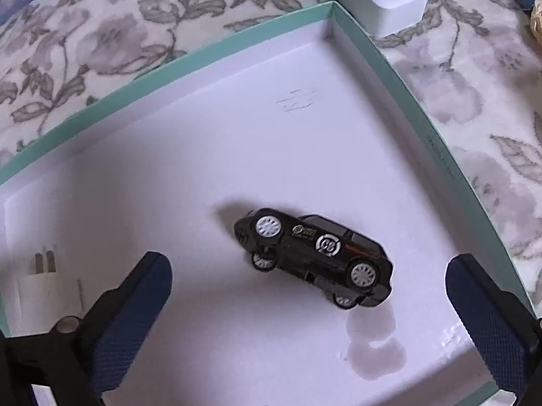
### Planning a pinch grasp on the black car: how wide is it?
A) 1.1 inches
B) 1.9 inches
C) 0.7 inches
A

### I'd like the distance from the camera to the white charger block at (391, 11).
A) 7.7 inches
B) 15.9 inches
A

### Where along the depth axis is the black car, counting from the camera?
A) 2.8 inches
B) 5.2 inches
B

